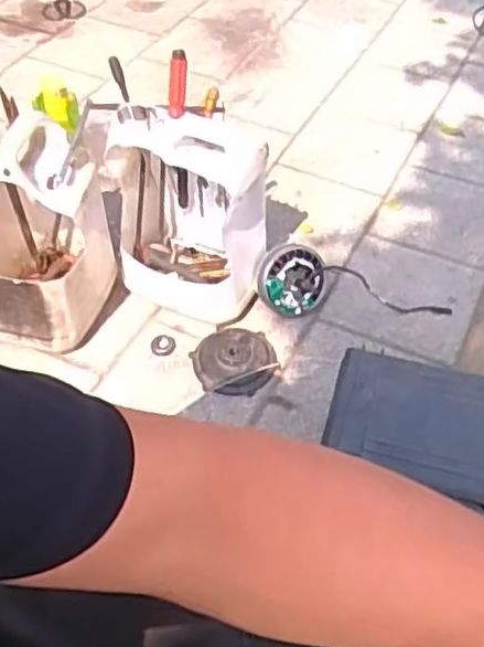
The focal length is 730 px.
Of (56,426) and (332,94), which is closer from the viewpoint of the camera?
(56,426)

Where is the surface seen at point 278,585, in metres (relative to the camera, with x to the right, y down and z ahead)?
(0.017, 0.120, 0.343)

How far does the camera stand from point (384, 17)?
1887 millimetres

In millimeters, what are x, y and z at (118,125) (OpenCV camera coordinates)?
(-177, -286, 1054)

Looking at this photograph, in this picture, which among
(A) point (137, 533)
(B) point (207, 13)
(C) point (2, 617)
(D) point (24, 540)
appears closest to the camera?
(D) point (24, 540)

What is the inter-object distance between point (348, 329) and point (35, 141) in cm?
56.9

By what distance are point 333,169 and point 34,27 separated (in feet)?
2.925

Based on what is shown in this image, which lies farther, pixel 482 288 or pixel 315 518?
pixel 482 288

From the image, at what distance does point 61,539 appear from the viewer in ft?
1.007

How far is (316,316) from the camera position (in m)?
1.239

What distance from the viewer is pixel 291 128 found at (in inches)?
65.21

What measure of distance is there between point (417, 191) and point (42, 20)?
3.597 feet

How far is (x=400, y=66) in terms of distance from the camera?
1730 mm

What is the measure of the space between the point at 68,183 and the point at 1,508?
0.828 m

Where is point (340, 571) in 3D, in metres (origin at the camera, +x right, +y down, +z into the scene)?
(0.045, 0.112, 0.337)

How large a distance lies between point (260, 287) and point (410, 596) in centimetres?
89.0

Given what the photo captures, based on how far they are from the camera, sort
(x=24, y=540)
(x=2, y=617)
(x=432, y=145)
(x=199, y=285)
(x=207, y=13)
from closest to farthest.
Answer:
(x=24, y=540) < (x=2, y=617) < (x=199, y=285) < (x=432, y=145) < (x=207, y=13)

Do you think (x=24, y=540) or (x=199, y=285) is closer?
(x=24, y=540)

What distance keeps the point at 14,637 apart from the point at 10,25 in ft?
5.635

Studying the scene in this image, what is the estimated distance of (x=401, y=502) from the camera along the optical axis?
0.354 m

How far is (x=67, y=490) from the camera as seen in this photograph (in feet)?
1.022

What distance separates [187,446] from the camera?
35.0 cm

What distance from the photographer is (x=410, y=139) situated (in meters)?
1.562
